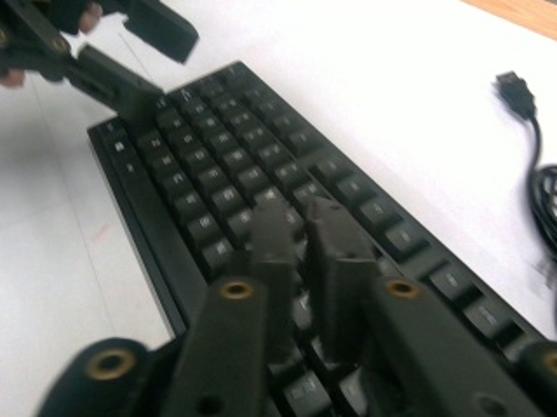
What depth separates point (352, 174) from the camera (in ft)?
0.692

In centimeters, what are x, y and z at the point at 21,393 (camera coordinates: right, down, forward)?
(-11.8, 8.5, 16.8)

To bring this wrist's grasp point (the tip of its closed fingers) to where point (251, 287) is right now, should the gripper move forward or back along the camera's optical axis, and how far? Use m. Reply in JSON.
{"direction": "back", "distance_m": 0.042}

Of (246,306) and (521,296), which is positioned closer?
(246,306)

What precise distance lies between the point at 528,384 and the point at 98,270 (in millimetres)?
202

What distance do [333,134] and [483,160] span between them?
9.5 cm

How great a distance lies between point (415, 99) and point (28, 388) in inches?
11.46

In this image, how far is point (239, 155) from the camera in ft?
0.739

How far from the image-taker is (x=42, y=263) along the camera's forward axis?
21.0 centimetres

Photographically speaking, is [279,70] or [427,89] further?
[279,70]

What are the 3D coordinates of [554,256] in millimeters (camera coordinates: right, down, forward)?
(138, 24, 194)

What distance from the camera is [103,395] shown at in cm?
5.0

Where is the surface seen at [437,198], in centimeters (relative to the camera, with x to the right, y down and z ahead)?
(9.2, -0.6, 22.3)

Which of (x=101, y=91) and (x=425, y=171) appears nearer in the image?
(x=101, y=91)

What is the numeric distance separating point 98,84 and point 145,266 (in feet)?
0.335

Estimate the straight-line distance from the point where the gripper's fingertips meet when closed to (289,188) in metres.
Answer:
0.098

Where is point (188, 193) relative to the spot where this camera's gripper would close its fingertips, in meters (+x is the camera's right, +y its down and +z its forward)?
(-0.054, -0.015, 0.099)

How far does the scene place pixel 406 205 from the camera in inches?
8.73

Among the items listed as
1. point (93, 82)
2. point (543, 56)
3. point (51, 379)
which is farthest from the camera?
point (543, 56)

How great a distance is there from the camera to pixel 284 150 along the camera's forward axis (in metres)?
0.226

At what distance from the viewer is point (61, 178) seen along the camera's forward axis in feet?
0.824

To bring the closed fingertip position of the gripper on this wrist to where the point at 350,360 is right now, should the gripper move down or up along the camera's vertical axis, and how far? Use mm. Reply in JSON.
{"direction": "down", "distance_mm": 25}

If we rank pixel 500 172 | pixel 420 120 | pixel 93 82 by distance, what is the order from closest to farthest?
pixel 93 82 → pixel 500 172 → pixel 420 120

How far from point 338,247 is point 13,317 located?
0.193 meters

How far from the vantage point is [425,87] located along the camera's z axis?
0.944 ft

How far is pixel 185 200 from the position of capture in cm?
20.8

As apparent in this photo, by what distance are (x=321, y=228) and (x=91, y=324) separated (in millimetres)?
152
